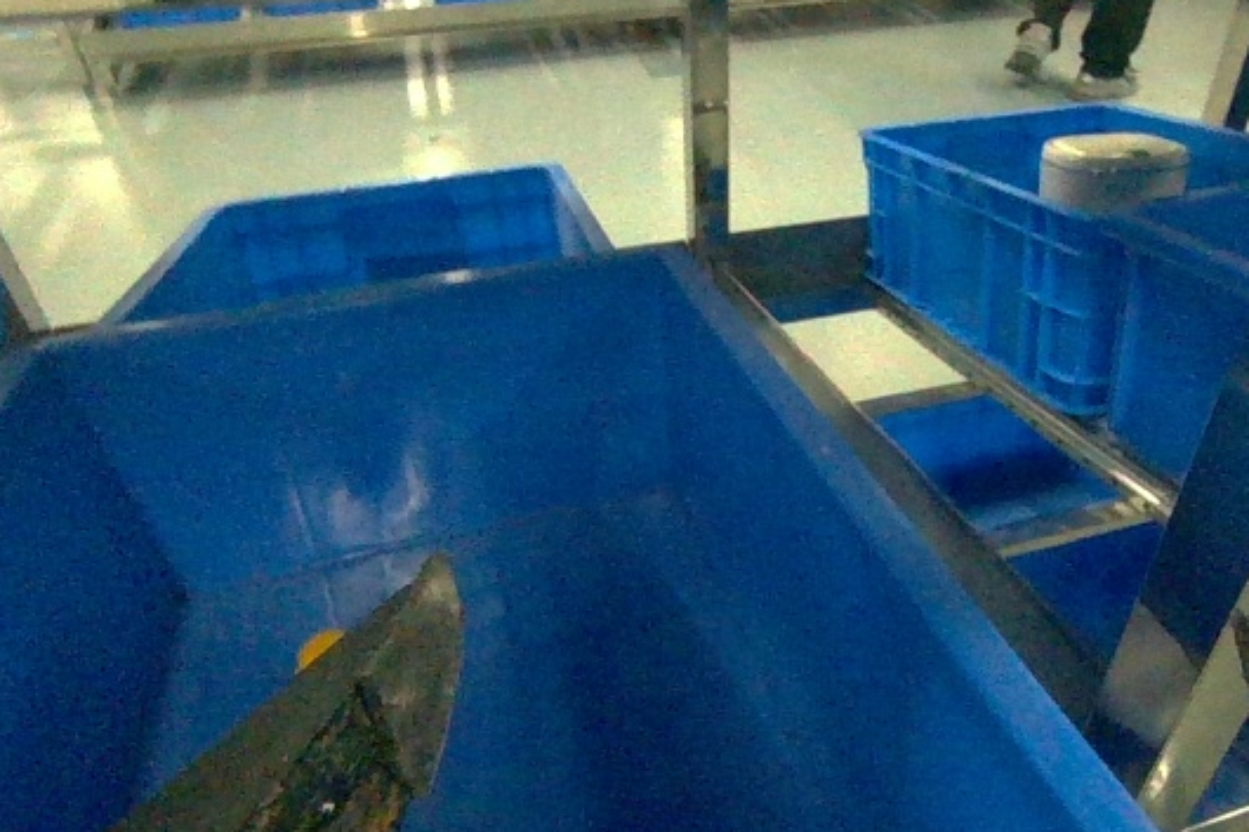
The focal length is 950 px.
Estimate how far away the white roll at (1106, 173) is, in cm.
90.4
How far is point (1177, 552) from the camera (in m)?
0.332
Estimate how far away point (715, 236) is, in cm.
100.0
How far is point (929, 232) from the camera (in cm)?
93.7
